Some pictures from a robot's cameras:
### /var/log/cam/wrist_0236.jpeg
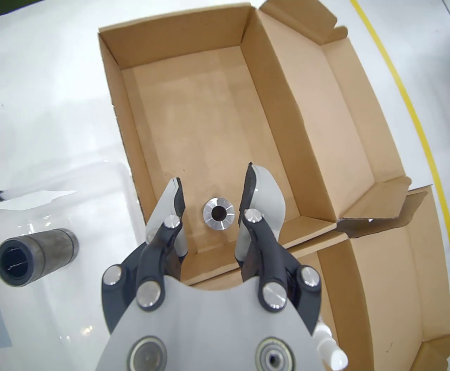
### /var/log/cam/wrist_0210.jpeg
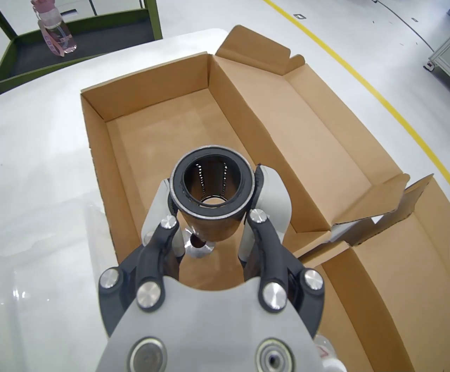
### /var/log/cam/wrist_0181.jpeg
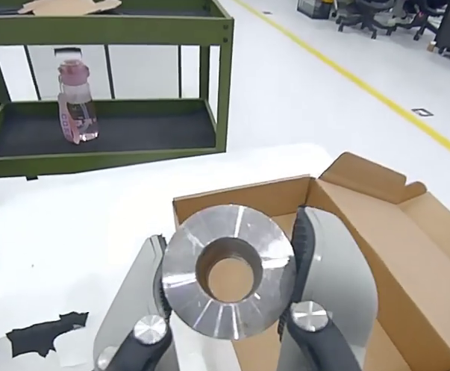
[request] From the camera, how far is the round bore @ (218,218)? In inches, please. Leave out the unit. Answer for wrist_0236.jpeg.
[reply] 7.8
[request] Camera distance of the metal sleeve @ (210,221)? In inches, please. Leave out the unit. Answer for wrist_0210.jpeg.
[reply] 3.9
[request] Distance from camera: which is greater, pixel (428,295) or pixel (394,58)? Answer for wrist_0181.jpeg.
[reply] pixel (394,58)
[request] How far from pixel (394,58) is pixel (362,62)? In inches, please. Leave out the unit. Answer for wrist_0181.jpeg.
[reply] 14.4
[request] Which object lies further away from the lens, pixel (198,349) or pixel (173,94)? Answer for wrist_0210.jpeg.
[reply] pixel (173,94)
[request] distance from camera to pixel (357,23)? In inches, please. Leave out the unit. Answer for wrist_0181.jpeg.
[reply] 148.6
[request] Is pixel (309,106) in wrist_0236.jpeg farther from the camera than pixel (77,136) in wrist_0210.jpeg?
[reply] Nope
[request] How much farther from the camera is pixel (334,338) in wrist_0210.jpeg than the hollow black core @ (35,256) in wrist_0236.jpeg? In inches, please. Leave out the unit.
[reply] 1.2
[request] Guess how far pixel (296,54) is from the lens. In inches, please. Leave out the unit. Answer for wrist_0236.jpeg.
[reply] 9.5
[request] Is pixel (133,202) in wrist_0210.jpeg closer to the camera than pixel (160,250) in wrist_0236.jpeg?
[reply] Nope
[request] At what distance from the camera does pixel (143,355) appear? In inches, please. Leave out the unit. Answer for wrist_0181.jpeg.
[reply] 3.1
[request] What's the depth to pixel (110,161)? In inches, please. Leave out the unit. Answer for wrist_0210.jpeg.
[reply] 9.5
